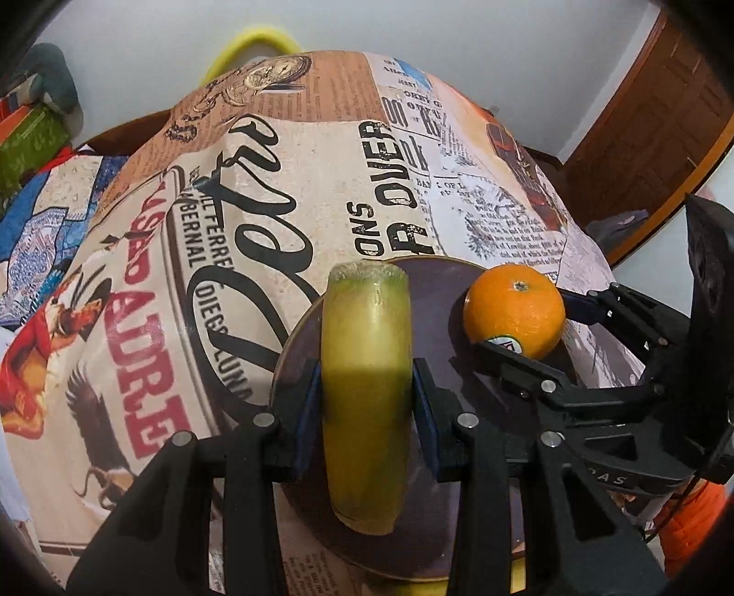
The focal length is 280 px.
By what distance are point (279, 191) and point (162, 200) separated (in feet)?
0.379

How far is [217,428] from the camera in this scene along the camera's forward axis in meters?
0.114

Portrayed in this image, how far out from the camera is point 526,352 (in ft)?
0.419

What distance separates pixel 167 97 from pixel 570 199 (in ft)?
8.152

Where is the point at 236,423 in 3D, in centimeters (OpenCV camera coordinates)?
(-6.5, 6.3, 11.8)

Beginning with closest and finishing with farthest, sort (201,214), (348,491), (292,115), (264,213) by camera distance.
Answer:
(348,491)
(201,214)
(264,213)
(292,115)

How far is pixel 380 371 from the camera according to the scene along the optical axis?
0.313 ft

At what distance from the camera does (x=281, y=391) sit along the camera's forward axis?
12.3cm

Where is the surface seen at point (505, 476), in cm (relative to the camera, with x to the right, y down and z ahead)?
(3.3, 4.3, 5.2)

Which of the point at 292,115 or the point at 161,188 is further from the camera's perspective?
the point at 292,115

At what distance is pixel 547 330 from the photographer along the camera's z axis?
127 millimetres

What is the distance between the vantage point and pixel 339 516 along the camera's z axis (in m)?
0.095

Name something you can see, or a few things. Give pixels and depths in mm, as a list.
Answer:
- yellow-green banana (365, 367): 95 mm

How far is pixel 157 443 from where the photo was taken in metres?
0.097

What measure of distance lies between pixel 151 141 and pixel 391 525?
484mm

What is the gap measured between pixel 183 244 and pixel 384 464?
0.570ft

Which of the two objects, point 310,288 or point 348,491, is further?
point 310,288

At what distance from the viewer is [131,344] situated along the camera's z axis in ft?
0.384
